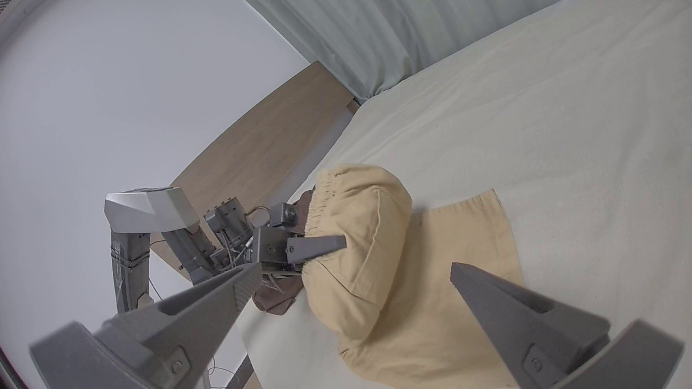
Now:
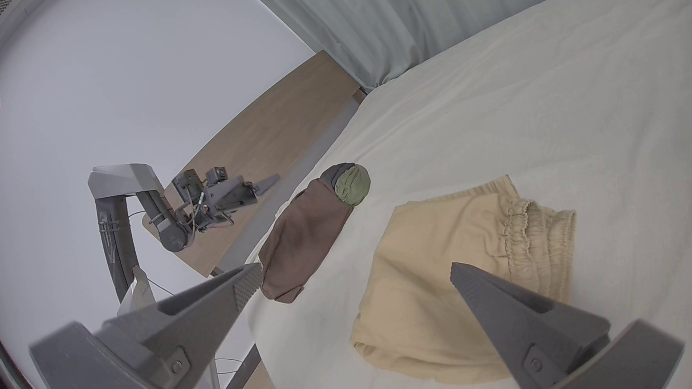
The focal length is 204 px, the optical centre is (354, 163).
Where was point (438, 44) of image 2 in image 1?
[430, 56]
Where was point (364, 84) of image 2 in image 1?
[358, 94]
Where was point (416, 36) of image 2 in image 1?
[409, 48]
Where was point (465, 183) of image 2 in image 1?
[453, 197]
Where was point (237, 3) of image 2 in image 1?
[234, 12]
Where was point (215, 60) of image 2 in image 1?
[210, 69]
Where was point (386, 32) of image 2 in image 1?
[380, 44]
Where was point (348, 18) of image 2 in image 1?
[343, 30]
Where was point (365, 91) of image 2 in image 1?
[359, 101]
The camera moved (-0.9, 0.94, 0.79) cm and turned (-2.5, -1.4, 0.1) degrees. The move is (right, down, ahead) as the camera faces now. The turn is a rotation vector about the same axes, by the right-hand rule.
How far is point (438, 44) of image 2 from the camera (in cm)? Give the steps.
Same point in image 1: (430, 56)
Lens distortion: too large to triangulate
Depth ≈ 101.4 cm
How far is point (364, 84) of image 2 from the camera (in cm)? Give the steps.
Same point in image 1: (358, 94)
Lens distortion: small
Corrected for the turn = (358, 94) rotated by (2.5, 1.4, -0.1) degrees = (363, 84)
Disparity in x = 363 − 364 = -1 px, too small to triangulate
Depth ≈ 143.7 cm
